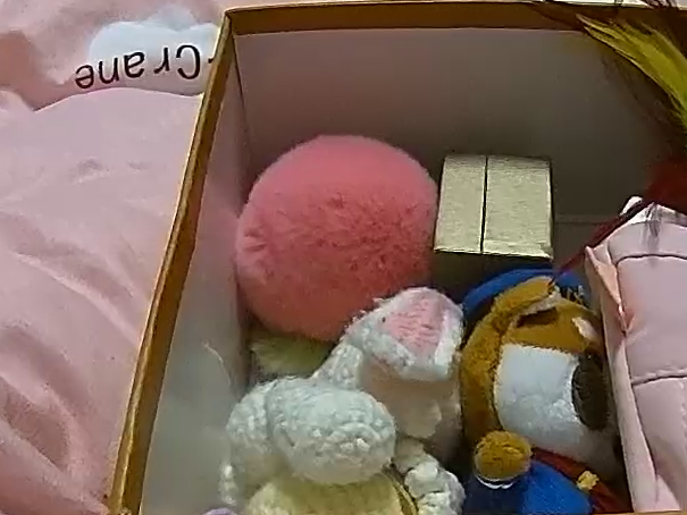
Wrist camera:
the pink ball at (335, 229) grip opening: 0.07 metres
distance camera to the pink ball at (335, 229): 0.28 metres
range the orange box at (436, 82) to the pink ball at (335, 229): 0.07 metres
